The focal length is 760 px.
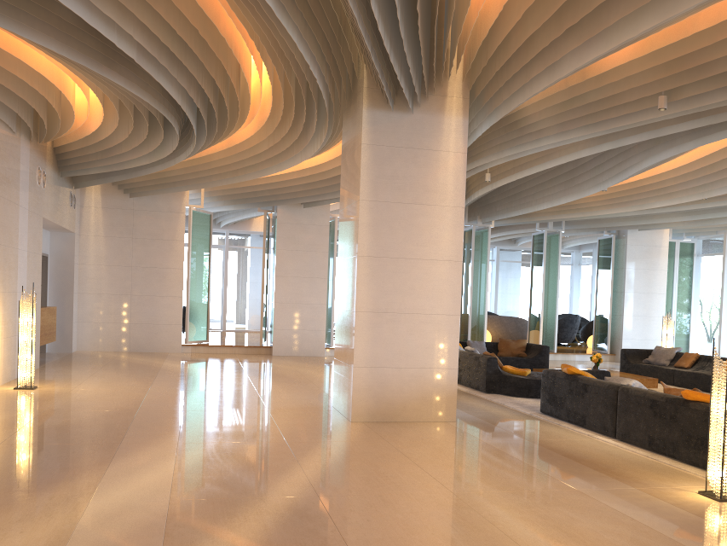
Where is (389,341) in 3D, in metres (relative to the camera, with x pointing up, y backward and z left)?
(-0.78, -8.58, -0.30)

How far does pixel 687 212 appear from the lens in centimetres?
1711

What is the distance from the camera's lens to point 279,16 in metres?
5.95

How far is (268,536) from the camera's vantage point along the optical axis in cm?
428

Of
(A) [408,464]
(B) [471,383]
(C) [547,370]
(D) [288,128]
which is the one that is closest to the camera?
(A) [408,464]

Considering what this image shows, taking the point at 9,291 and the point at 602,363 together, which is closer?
the point at 9,291

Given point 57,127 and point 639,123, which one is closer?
point 639,123

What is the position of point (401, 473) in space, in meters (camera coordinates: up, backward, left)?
(-1.61, -5.99, -0.30)

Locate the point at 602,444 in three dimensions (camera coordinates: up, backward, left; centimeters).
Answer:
(-175, -754, -245)

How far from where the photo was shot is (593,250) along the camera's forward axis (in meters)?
26.4

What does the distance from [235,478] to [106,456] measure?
4.30 feet

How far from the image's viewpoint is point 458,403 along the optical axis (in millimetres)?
10331

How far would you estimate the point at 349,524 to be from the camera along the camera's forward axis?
456cm

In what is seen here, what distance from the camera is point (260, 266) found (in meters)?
25.5

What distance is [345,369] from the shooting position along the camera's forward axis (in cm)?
891

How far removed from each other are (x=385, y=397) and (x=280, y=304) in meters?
9.63

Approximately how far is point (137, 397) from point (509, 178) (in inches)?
279

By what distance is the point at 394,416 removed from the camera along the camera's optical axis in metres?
8.56

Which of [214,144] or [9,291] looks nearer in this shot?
[9,291]

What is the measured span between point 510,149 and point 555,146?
0.81 metres

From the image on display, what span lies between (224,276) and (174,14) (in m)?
18.4

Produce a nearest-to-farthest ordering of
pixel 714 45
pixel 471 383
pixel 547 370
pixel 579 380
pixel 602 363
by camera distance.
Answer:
pixel 714 45 → pixel 579 380 → pixel 547 370 → pixel 471 383 → pixel 602 363

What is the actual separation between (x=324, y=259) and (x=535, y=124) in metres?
8.97
